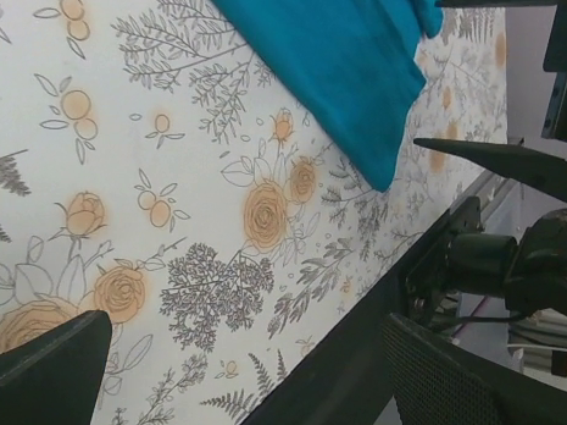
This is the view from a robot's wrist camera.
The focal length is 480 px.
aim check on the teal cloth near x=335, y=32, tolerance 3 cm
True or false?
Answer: false
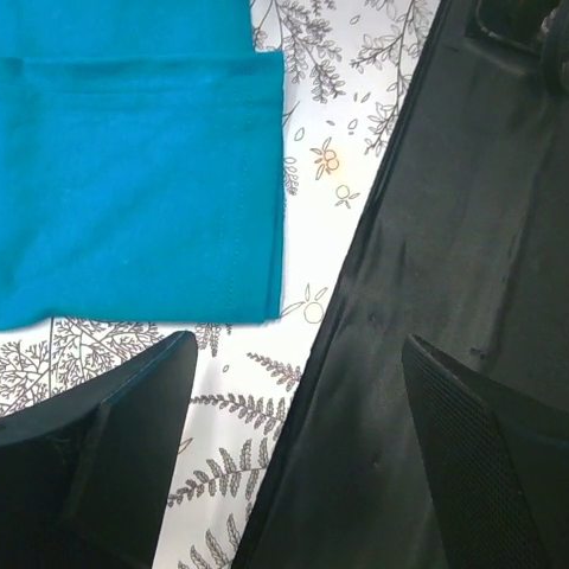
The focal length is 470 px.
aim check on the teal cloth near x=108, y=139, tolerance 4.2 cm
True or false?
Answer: false
